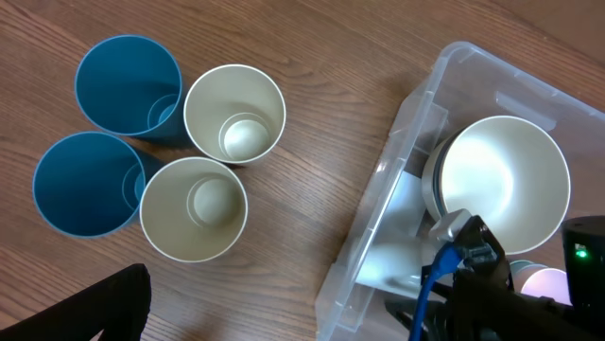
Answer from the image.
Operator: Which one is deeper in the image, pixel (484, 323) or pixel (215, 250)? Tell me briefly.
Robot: Of the pair pixel (215, 250) and pixel (484, 323), the one farther out is pixel (215, 250).
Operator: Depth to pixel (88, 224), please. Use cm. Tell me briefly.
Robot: From where the picture was taken, pixel (88, 224) is about 28.3 centimetres away.
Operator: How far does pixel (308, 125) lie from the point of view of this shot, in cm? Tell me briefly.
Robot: Pixel (308, 125) has a depth from the camera of 45.1 centimetres.
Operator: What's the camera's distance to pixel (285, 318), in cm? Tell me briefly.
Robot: From where the picture was taken, pixel (285, 318) is about 42.7 centimetres away.
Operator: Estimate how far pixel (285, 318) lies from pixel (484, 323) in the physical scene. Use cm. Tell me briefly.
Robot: The estimated distance from pixel (285, 318) to pixel (484, 323) is 39.2 centimetres.
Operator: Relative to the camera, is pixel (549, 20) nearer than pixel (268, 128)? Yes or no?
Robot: No.
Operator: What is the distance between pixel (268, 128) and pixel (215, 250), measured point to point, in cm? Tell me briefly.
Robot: Between pixel (268, 128) and pixel (215, 250), the distance is 21.0 centimetres.
